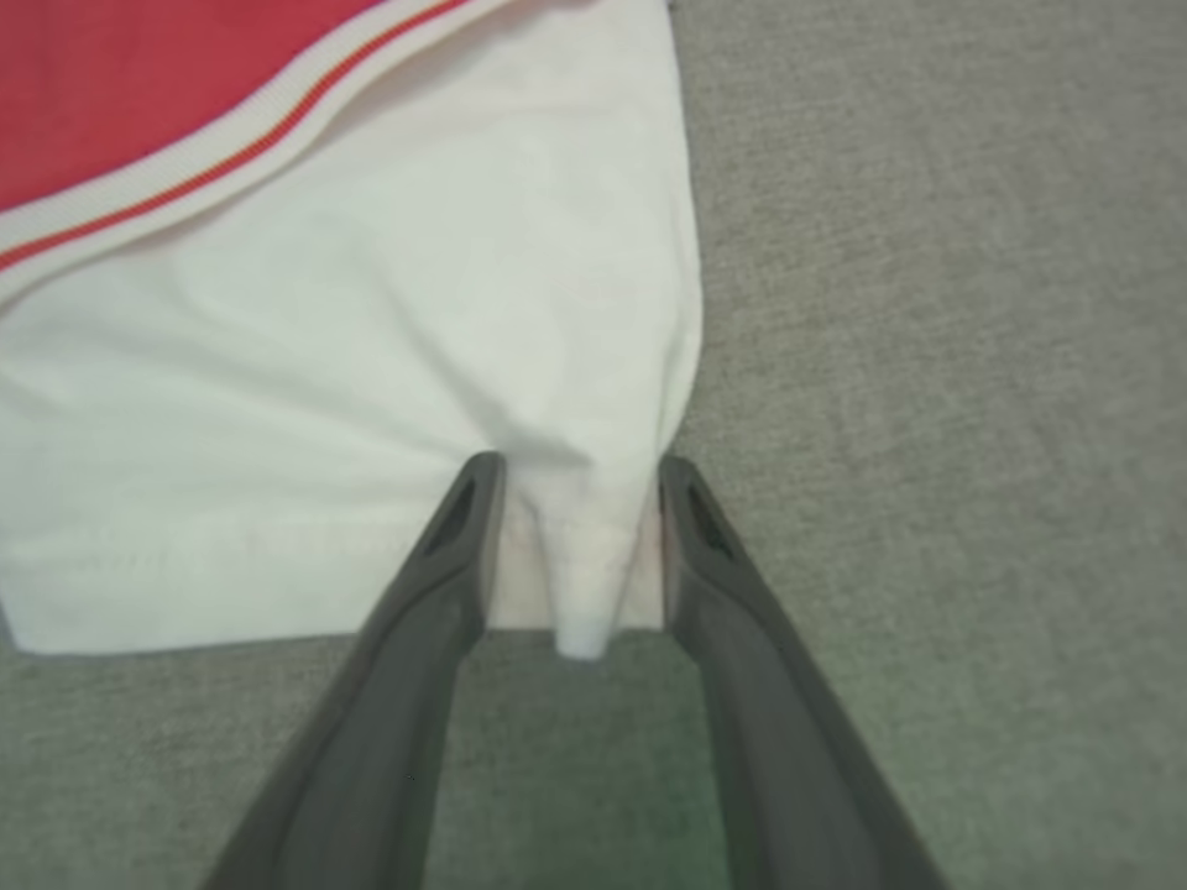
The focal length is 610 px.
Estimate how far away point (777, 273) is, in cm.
10.4
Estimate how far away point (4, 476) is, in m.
0.102
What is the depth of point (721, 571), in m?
0.078
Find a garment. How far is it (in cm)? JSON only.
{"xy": [228, 366], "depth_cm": 10.4}
